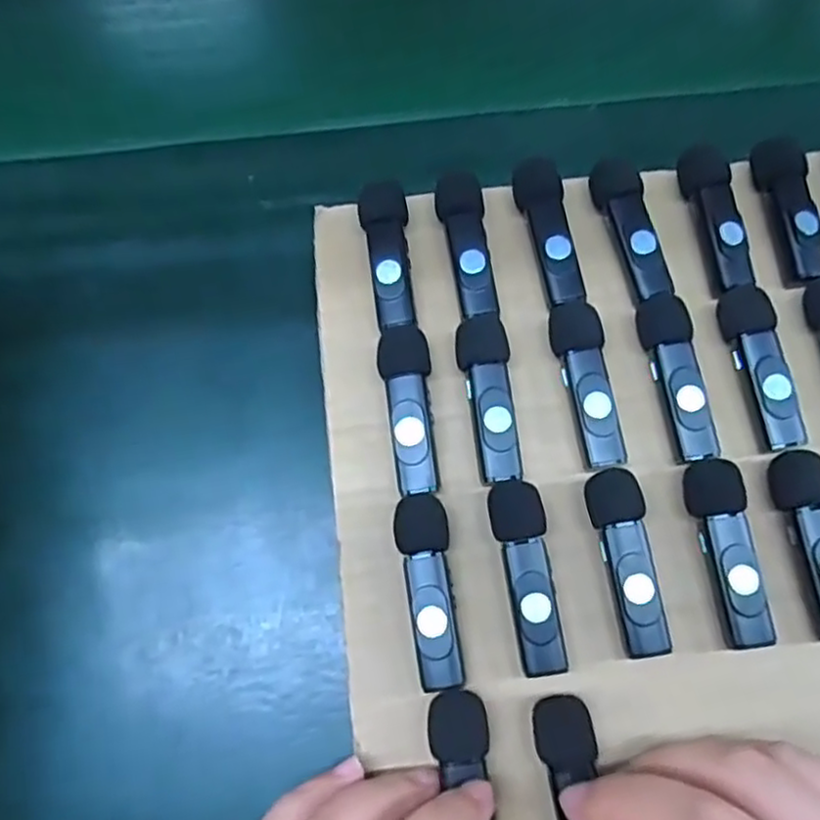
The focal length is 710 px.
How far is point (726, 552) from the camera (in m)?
0.241
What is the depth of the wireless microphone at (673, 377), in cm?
26.7
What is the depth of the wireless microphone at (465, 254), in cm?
28.4
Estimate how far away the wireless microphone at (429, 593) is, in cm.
24.7
